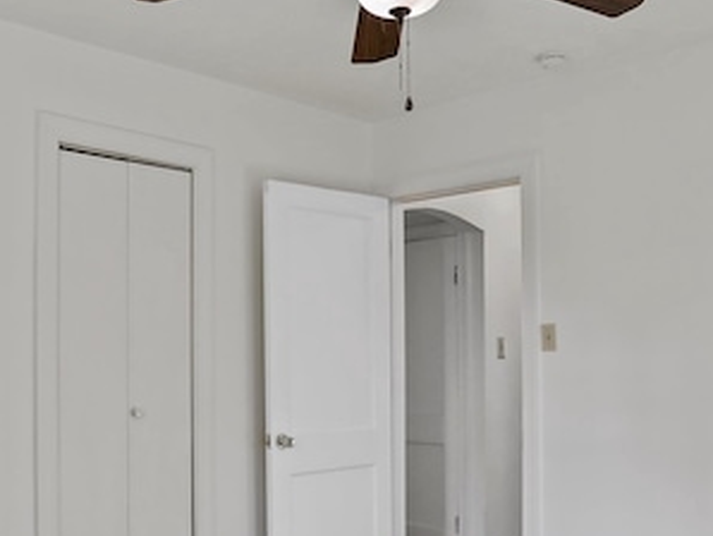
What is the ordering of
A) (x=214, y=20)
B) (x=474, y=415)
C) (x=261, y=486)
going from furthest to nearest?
(x=474, y=415) → (x=261, y=486) → (x=214, y=20)

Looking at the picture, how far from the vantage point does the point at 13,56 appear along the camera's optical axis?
3217mm

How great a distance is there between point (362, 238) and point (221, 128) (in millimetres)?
857

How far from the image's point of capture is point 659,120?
3.56 metres

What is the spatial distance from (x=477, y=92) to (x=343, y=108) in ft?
2.13

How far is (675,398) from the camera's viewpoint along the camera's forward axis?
11.1 ft

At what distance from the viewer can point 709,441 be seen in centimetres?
329

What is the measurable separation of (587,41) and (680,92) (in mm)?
402

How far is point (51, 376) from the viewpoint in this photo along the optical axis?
3182 millimetres

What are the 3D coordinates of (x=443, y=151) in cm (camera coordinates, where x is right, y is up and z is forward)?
(39, 52, 427)

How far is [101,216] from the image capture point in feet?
11.3

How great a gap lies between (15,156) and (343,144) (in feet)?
5.69

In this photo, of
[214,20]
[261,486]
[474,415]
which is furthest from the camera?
[474,415]

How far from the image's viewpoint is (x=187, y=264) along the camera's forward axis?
12.2 ft

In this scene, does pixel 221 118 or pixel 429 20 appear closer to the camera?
pixel 429 20

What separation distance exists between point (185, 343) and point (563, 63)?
1860mm

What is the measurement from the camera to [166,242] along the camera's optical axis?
12.0ft

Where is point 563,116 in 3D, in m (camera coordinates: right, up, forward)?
(0.83, 0.60, 3.83)

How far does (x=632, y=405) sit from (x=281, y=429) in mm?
1432

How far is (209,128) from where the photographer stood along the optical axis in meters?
3.85

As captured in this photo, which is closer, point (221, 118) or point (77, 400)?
point (77, 400)

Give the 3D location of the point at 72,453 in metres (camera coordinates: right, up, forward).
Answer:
(-1.06, -0.69, 3.25)

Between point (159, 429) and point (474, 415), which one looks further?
point (474, 415)
